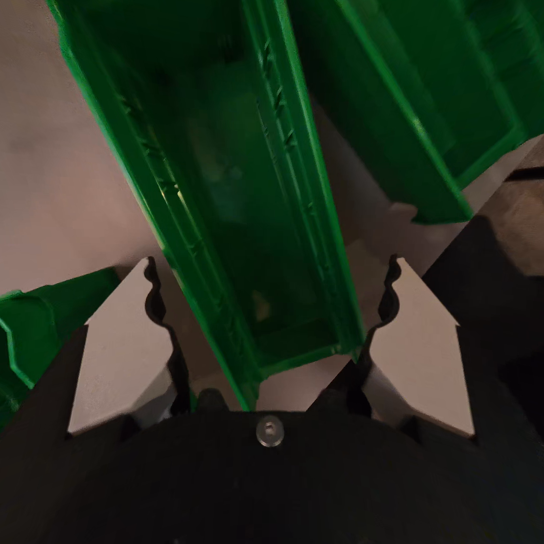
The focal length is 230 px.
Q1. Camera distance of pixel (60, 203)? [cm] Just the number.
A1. 21.5

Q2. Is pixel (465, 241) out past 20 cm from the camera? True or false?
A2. True.

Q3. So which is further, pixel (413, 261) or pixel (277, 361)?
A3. pixel (413, 261)

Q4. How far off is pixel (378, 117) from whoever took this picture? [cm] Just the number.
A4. 14.8

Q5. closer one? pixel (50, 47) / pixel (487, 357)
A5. pixel (50, 47)

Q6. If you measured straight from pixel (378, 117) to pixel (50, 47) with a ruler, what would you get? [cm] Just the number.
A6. 25.9

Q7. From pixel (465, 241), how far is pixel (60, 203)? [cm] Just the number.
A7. 45.7

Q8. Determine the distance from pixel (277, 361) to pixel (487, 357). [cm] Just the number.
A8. 29.7

